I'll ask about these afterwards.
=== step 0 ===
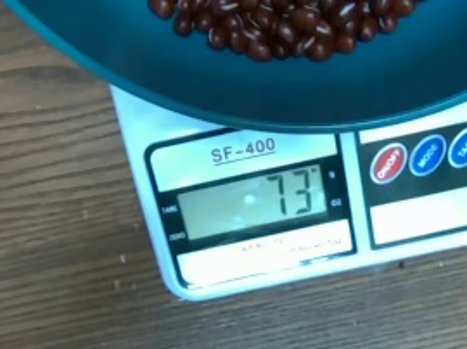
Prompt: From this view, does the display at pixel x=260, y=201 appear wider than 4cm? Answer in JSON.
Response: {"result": false}

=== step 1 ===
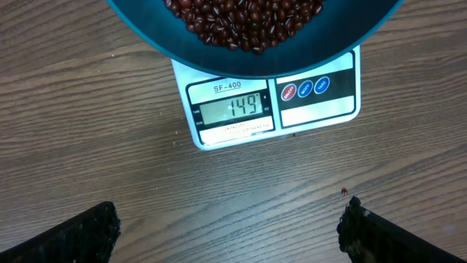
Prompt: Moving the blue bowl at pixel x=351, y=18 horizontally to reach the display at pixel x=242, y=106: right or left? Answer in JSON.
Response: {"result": "left"}

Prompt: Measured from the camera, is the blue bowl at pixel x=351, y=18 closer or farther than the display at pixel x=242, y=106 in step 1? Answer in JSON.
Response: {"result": "closer"}

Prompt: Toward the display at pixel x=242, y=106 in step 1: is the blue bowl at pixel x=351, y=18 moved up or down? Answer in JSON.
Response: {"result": "down"}

